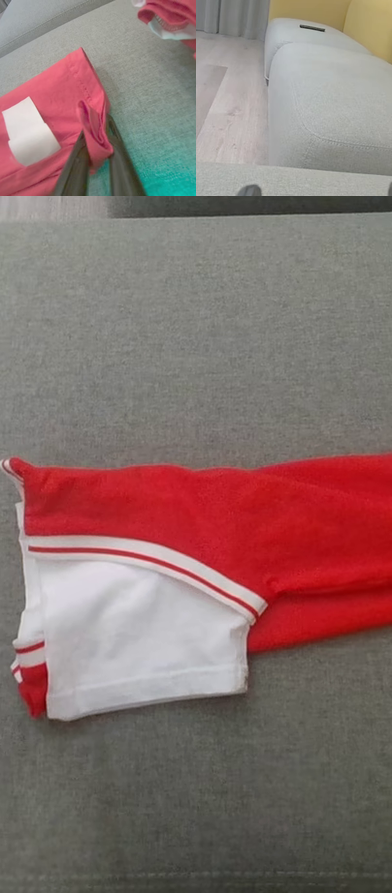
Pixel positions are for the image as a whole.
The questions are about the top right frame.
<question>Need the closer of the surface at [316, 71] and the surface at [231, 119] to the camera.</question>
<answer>surface at [316, 71]</answer>
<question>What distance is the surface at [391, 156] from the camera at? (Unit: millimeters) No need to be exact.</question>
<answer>635</answer>
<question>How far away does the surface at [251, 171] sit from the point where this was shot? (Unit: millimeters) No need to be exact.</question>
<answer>407</answer>
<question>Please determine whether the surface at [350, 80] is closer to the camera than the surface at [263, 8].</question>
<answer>Yes</answer>
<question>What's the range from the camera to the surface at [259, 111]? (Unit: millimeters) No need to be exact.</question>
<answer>1662</answer>
